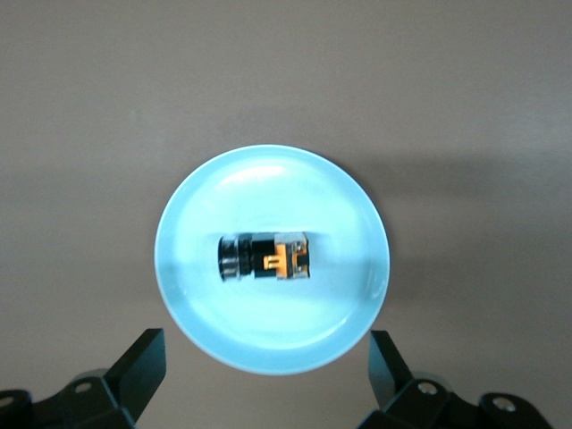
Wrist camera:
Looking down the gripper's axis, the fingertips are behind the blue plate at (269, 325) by 12.6 centimetres.
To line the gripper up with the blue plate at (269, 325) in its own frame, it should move 0.6 centimetres to the left and 4.0 centimetres down.
